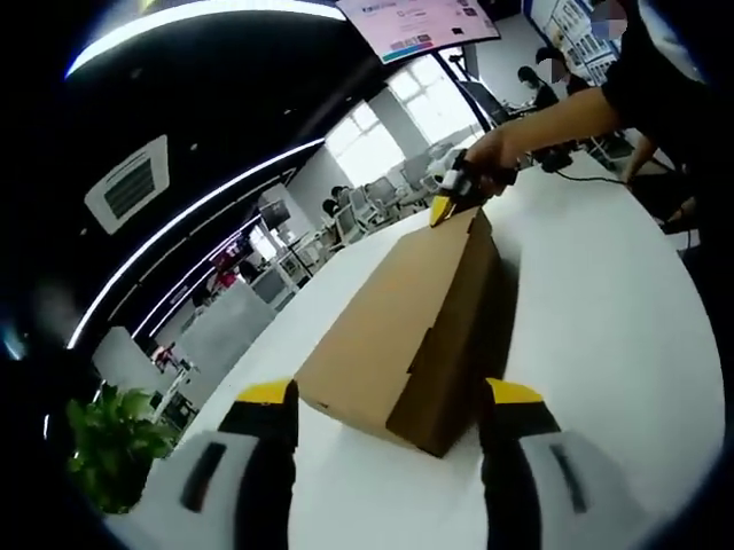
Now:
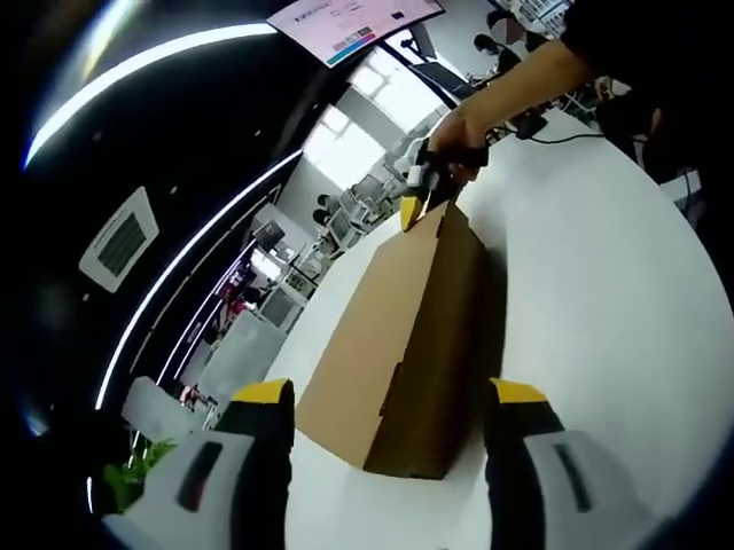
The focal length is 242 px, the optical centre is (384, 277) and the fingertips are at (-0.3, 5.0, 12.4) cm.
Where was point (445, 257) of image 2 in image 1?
[471, 255]
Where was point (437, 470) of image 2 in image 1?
[440, 449]
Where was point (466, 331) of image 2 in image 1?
[478, 326]
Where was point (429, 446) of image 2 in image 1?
[437, 425]
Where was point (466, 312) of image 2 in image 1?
[480, 308]
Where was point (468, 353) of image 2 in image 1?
[477, 348]
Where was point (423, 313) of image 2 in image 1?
[448, 301]
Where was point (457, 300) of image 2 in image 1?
[475, 295]
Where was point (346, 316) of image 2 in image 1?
[359, 299]
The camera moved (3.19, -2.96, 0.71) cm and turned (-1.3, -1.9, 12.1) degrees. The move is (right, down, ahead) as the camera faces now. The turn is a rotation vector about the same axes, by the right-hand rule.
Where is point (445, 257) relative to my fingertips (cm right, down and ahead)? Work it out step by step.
Same point in image 1: (471, 255)
Lens distortion: too large to triangulate
Depth by eye ≈ 23.3 cm
Right of the camera = (x − centre x) × depth ÷ focal length = (445 − 384) × 23.3 ÷ 242 = 5.9 cm
Down from the camera = (y − centre y) × depth ÷ focal length = (257 − 277) × 23.3 ÷ 242 = -1.9 cm
Offset = (right, down, depth) − fingertips = (5.9, -1.9, 23.3) − (-0.3, 5.0, 12.4) = (6.2, -6.9, 10.9) cm
Between the fingers? no
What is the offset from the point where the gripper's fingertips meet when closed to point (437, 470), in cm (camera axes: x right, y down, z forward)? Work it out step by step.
Same point in image 1: (440, 449)
Lens distortion: too large to triangulate
Depth by eye ≈ 14.7 cm
Right of the camera ≈ 4.3 cm
Down from the camera ≈ 15.7 cm
Offset = (right, down, depth) − fingertips = (4.3, 15.7, 14.7) − (-0.3, 5.0, 12.4) = (4.6, 10.7, 2.3) cm
Between the fingers? no
